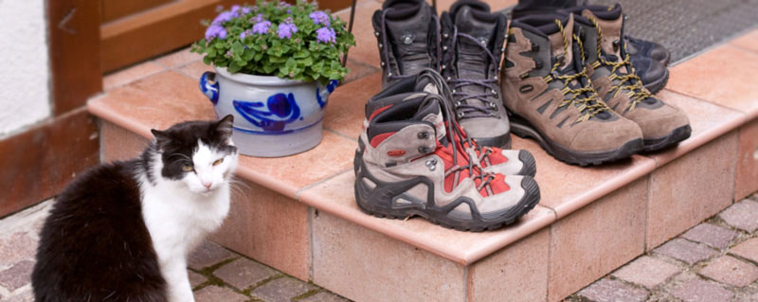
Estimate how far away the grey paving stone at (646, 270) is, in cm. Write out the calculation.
Opposite edges: (612, 275), (681, 269)
True size ≈ 21.3 cm
Size in the image = √((681 − 612)² + (275 − 269)²) = 69 px
Focal length ≈ 1010 px
Distance = focal length × true size / size in the image = 1010 × 21.3 / 69 = 311.8 cm
